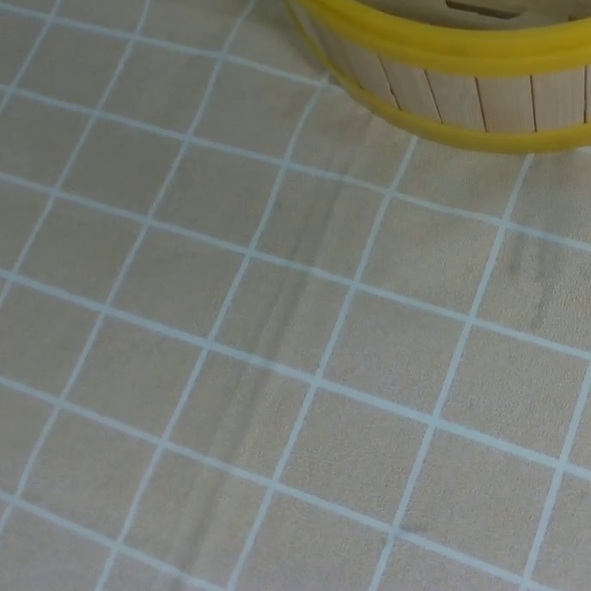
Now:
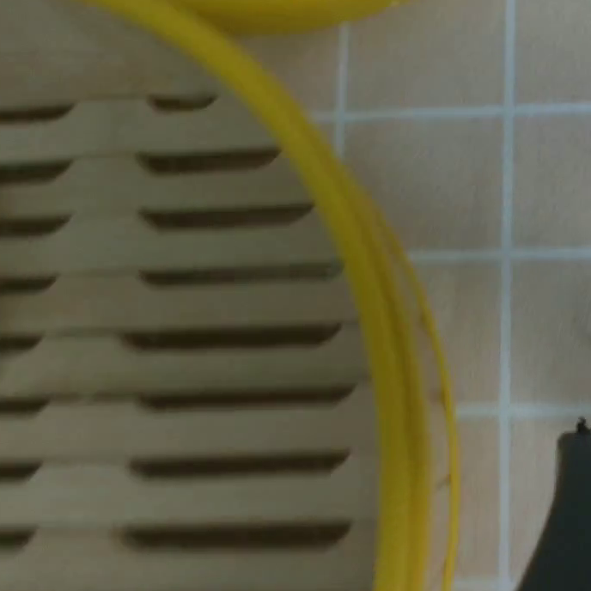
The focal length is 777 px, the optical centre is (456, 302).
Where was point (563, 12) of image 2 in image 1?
out of view
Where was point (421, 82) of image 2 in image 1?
out of view
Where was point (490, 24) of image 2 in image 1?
out of view
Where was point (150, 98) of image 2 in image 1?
out of view
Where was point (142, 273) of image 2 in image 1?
out of view
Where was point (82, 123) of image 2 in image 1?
out of view
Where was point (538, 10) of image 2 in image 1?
out of view
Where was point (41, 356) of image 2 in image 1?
out of view
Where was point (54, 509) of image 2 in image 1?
out of view
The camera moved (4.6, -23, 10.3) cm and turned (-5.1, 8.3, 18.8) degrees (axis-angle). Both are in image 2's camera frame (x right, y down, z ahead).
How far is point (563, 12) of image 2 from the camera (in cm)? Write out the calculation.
Same point in image 1: out of view, so can't triangulate
Depth by eye ≈ 23.0 cm
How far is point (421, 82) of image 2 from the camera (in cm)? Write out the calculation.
Same point in image 1: out of view, so can't triangulate
Depth by eye ≈ 23.1 cm
